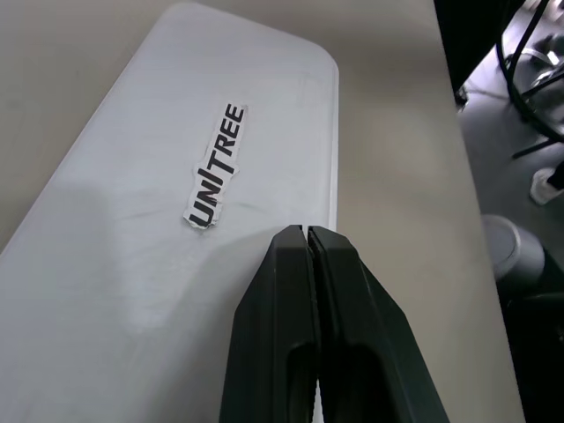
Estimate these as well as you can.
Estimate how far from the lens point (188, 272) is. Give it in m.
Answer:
Somewhere near 0.10 metres.
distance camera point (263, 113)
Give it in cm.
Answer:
14 centimetres, roughly.
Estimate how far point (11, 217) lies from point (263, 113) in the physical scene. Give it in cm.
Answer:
Roughly 9 centimetres in a straight line.
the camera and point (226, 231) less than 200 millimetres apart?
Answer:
yes
